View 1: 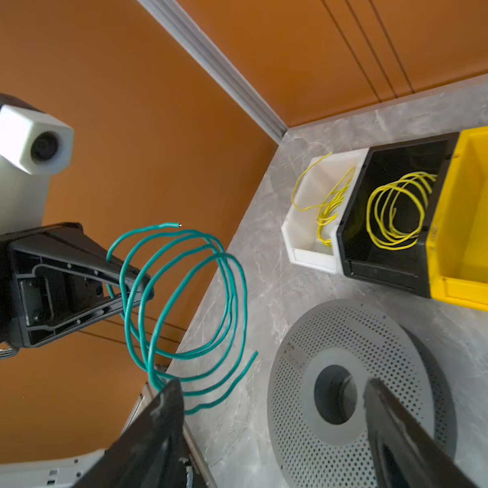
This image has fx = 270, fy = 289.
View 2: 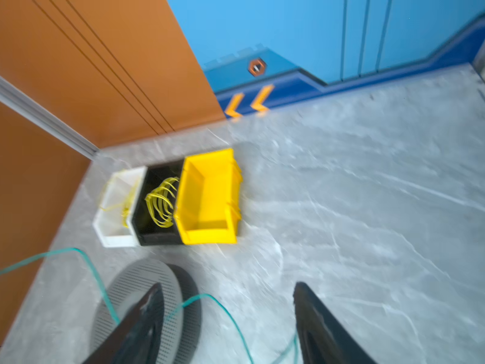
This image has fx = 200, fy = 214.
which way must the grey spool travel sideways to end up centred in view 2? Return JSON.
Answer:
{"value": "right"}
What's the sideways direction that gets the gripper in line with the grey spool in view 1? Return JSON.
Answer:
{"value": "right"}
